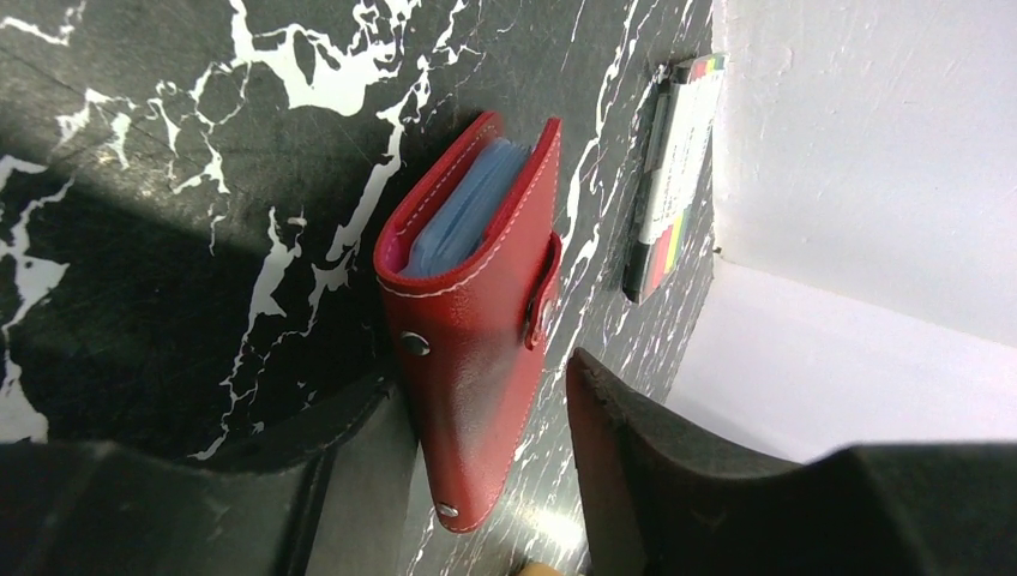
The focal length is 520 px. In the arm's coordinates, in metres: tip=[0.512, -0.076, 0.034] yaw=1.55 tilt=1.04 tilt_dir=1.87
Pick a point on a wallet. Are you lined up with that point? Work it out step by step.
Wallet: at (471, 315)
Where the gripper would land, going straight down: (490, 354)
Gap right in the picture ≈ -0.030 m
Gap up in the picture ≈ 0.038 m
Picture right, in the arm's axes = (cos(yaw), sin(yaw)) = (cos(1.55), sin(1.55)) = (0.021, 1.000)
Picture up, in the arm's axes = (-sin(yaw), cos(yaw)) = (-1.000, 0.021)
Move = gap right * picture right + gap up * picture up = -0.030 * (0.021, 1.000) + 0.038 * (-1.000, 0.021) = (-0.039, -0.029) m
Target = tip + move = (0.512, -0.076) + (-0.039, -0.029) = (0.473, -0.105) m
Distance to move = sqrt((-0.039)^2 + (-0.029)^2) = 0.049 m
Lined up (within 0.02 m)? 0.049 >= 0.02, so no
